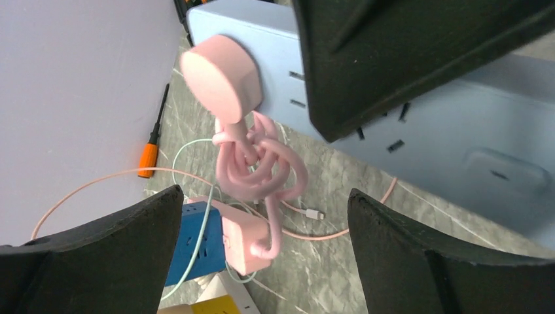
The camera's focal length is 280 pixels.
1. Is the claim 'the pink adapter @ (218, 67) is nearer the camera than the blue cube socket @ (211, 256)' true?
yes
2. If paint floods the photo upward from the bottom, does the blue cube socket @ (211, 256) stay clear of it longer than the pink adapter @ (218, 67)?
no
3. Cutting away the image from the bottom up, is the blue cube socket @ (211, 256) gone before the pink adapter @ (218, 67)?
yes
